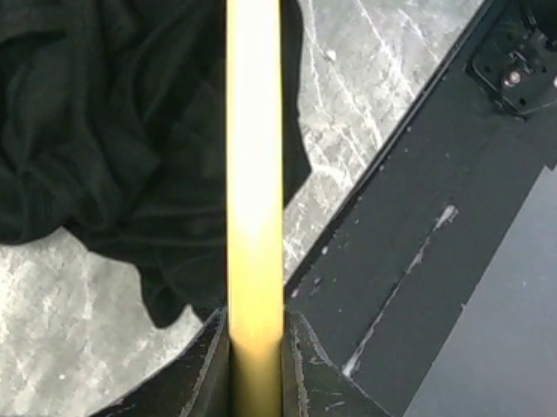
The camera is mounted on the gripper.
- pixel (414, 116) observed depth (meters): 0.468
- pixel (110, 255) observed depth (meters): 0.368
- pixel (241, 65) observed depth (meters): 0.127
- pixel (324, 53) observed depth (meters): 0.455
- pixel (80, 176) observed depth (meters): 0.337
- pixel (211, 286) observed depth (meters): 0.358
